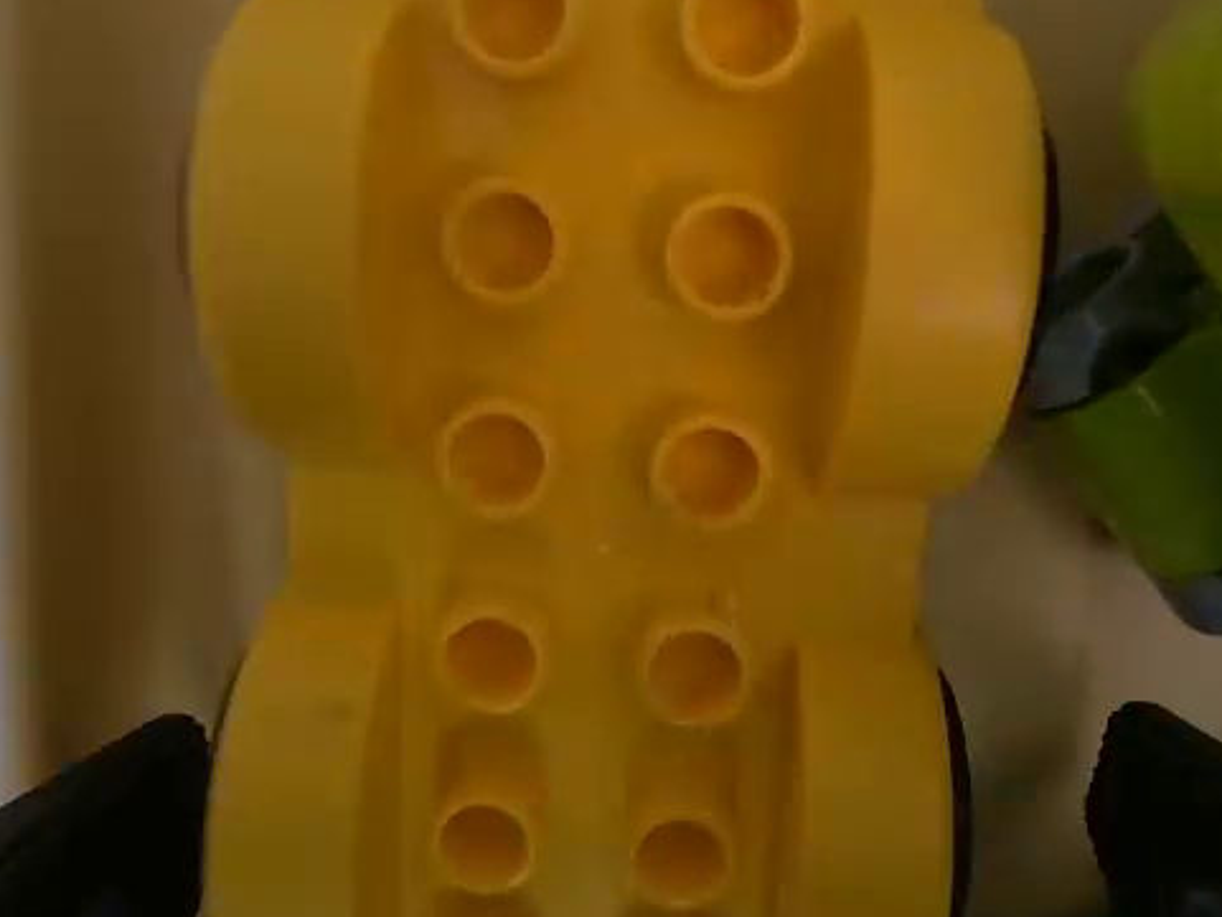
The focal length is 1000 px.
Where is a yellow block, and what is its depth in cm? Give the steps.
Position in the image: (616, 232)
Endpoints: (288, 454), (986, 454)
Size in the image = 986 - 288 = 698 px
True size ≈ 4.8 cm
Depth = focal length × true size / size in the image = 1000 × 4.8 / 698 = 6.9 cm
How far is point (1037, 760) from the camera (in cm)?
10.9
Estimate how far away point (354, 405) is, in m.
0.066
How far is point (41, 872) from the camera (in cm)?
6.9
